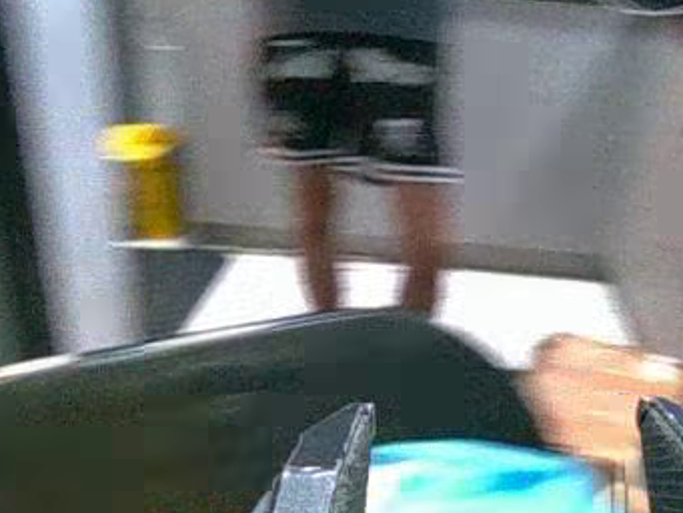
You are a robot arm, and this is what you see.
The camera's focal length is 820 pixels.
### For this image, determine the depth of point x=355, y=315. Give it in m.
about 0.431m

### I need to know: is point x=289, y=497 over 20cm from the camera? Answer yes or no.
no

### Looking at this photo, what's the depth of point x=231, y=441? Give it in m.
about 0.396m

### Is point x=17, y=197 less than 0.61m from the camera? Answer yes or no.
no

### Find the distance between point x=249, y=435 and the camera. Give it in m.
about 0.399m

